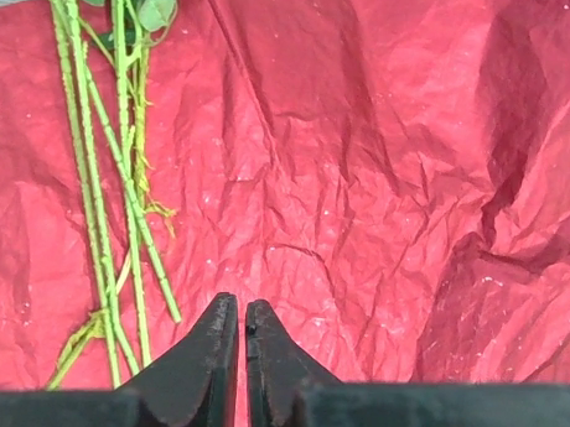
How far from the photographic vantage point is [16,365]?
291mm

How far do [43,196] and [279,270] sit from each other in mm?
157

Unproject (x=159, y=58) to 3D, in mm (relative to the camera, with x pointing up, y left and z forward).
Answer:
(101, 82, 349)

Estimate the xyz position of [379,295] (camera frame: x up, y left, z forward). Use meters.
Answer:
(-0.061, -0.069, 0.398)

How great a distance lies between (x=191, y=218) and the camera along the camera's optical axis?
0.345 metres

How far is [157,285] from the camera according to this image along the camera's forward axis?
33.1 centimetres

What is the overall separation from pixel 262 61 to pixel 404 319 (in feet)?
0.704

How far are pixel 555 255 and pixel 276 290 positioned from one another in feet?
0.704

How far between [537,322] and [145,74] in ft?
1.075

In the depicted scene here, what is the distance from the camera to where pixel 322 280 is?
1.233 ft

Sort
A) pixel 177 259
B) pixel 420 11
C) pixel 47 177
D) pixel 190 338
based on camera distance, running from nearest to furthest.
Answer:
pixel 190 338, pixel 47 177, pixel 177 259, pixel 420 11

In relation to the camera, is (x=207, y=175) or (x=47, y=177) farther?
(x=207, y=175)

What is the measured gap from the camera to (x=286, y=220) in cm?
36.9

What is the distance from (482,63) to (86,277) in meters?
0.326

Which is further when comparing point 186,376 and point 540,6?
point 540,6

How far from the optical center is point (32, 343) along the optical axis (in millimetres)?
297

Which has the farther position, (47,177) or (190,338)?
(47,177)

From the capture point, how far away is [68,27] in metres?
0.301

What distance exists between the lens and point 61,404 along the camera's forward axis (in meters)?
0.032

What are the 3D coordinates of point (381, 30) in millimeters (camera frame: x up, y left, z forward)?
(139, -72, 421)

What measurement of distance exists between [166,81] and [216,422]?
303 mm

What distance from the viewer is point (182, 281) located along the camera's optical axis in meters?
0.338

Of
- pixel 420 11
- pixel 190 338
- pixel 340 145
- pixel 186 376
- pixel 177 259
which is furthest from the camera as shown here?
pixel 420 11
